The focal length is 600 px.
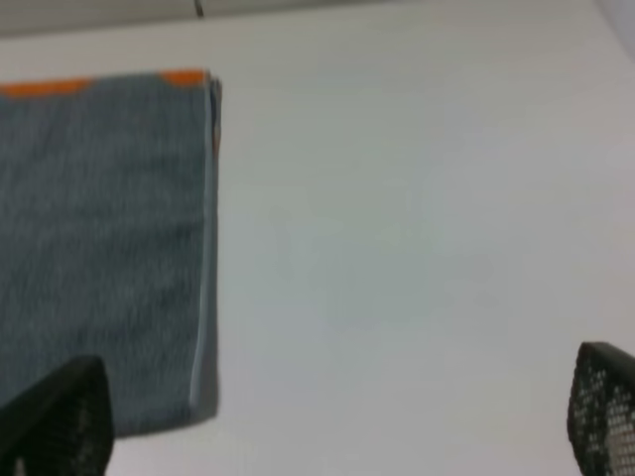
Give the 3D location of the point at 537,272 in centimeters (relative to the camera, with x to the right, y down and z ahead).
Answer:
(14.7, 2.3, 41.3)

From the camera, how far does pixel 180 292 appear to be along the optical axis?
412 millimetres

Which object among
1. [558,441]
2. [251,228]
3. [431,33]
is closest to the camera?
[558,441]

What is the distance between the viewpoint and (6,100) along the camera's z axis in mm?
535

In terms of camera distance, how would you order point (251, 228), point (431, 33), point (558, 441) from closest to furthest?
point (558, 441) → point (251, 228) → point (431, 33)

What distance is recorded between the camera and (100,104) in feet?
1.727

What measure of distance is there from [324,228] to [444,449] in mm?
173

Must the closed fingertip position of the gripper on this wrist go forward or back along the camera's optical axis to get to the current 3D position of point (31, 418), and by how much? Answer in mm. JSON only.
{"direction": "back", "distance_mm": 25}

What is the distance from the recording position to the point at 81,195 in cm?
46.4

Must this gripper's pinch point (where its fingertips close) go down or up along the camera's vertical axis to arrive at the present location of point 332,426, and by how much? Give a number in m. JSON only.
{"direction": "down", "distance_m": 0.082}

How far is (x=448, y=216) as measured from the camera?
44.4 centimetres

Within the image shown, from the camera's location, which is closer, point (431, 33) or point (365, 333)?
point (365, 333)

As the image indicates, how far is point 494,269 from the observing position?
1.363ft

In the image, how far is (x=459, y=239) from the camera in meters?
0.431

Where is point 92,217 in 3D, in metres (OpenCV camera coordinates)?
(-0.167, -0.015, 0.448)

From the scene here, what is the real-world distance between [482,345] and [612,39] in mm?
335

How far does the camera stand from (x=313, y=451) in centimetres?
35.4

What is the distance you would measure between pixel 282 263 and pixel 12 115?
0.283 meters

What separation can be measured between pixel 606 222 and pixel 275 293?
240mm

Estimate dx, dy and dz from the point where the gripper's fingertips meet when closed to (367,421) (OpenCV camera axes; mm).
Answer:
(26, 79, 241)

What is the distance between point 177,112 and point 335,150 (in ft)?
0.465

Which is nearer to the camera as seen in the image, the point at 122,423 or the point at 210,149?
the point at 122,423

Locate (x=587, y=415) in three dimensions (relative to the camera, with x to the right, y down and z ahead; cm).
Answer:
(5.2, 3.4, 11.8)

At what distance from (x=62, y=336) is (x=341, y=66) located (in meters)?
0.326

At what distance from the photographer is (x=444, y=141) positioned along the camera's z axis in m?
0.488

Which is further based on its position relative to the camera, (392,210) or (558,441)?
(392,210)

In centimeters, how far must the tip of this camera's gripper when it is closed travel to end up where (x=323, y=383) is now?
26.3
